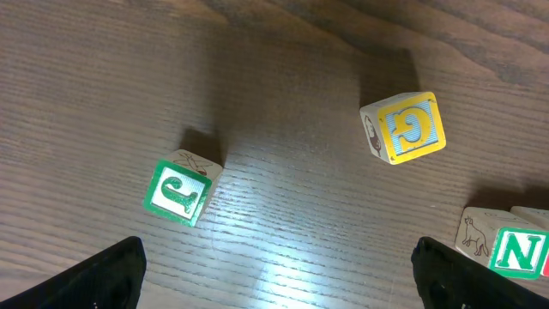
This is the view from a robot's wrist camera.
<question>From the camera's view, a person staring at the green-faced cube located at <185, 177> hears 'look at the yellow-faced cube located at <401, 118>'. Which way do they turn, right or left?
[A] left
[B] right</question>
<answer>[B] right</answer>
<question>To slide the yellow-faced cube located at <401, 118> away from the centre of the photo, which side of it should I push, right or left?
[A] right
[B] left</question>
<answer>[B] left</answer>
<question>To nudge the green-faced cube located at <185, 177> with the gripper, which way should the gripper head, left or right, from the camera's view?
[A] right
[B] left</question>
<answer>[B] left</answer>
<question>In a NumPy image array indexed as img[row, col] with row 0 at the top, is the row index of the green-faced cube located at <185, 177> smaller than that of the yellow-faced cube located at <401, 118>?
[A] no
[B] yes</question>
<answer>[A] no</answer>
